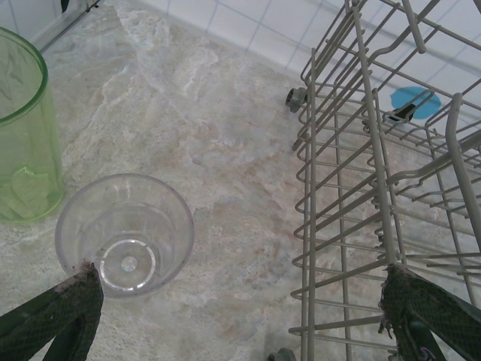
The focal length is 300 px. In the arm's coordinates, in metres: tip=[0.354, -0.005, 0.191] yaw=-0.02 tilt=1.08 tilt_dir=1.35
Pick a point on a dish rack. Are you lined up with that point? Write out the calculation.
Dish rack: at (391, 182)
Going straight down, the gripper lands at: (168, 333)
Error right in the image ≈ 0.106 m
Error up in the image ≈ 0.072 m
Image right, in the arm's axes = (cos(yaw), sin(yaw)) = (cos(-0.02), sin(-0.02)) = (1.000, -0.020)
Image up, in the arm's axes = (-sin(yaw), cos(yaw)) = (0.020, 1.000)
Move = error right * image right + error up * image up = 0.106 * (1.000, -0.020) + 0.072 * (0.020, 1.000) = (0.107, 0.070) m
New position = tip + move = (0.354, -0.005) + (0.107, 0.070) = (0.461, 0.065) m
Length of the move = sqrt(0.107^2 + 0.070^2) = 0.128 m
Lined up (within 0.02 m)? 0.128 >= 0.02, so no
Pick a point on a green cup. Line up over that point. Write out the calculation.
Green cup: at (31, 159)
Going straight down, the gripper lands at: (168, 333)
Error right in the image ≈ -0.108 m
Error up in the image ≈ 0.086 m
Image right, in the arm's axes = (cos(yaw), sin(yaw)) = (cos(-0.02), sin(-0.02)) = (1.000, -0.020)
Image up, in the arm's axes = (-sin(yaw), cos(yaw)) = (0.020, 1.000)
Move = error right * image right + error up * image up = -0.108 * (1.000, -0.020) + 0.086 * (0.020, 1.000) = (-0.106, 0.088) m
New position = tip + move = (0.354, -0.005) + (-0.106, 0.088) = (0.248, 0.083) m
Length of the move = sqrt((-0.106)^2 + 0.088^2) = 0.138 m
Lined up before the move (within 0.02 m)? 0.138 >= 0.02, so no
